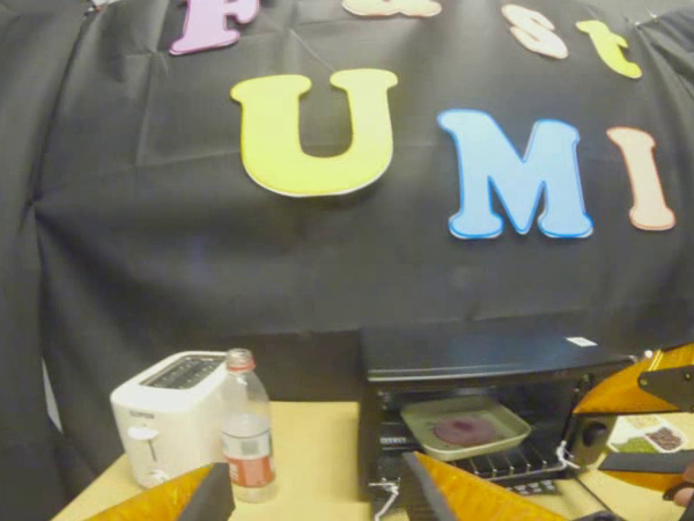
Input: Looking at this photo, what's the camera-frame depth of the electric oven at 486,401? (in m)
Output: 0.541
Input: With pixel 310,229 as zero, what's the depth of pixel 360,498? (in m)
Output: -0.347
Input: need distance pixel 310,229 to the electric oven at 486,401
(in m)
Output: 0.497
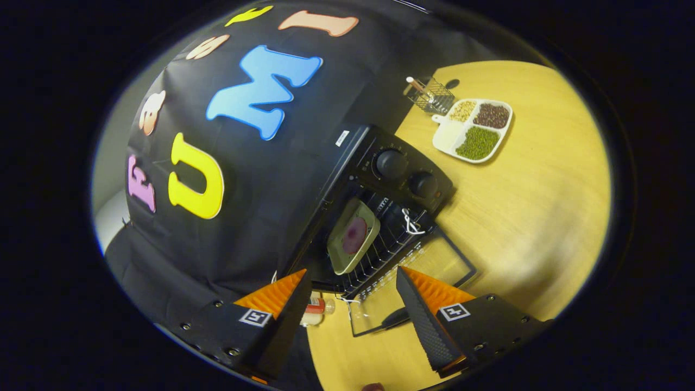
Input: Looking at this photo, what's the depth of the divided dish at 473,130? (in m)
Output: 0.220
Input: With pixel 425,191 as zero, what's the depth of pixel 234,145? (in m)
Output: 0.180
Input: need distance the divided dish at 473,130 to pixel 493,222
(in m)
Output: 0.179
